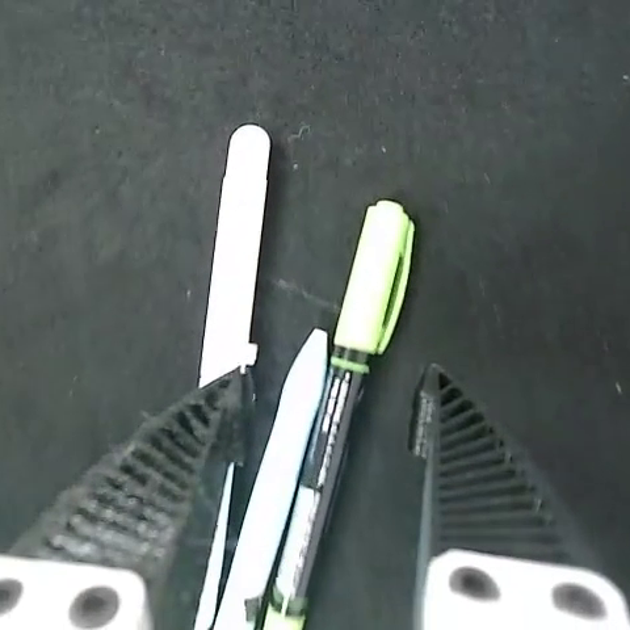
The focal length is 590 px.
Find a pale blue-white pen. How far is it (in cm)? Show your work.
Pixel: (281, 486)
Opposite edges: (257, 476), (296, 488)
Size in pixels = √((296 - 257)² + (488 - 476)²) = 41 px
Physical size ≈ 1.2 cm
Distance from the camera = focal length × physical size / size in pixels = 590 × 1.2 / 41 = 17.3 cm
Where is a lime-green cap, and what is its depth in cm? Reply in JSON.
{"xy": [372, 276], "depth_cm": 16.4}
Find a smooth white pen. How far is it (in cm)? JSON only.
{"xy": [234, 250], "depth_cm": 17.4}
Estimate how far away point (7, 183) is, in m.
0.189
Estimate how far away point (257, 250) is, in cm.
17.6
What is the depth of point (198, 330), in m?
0.178
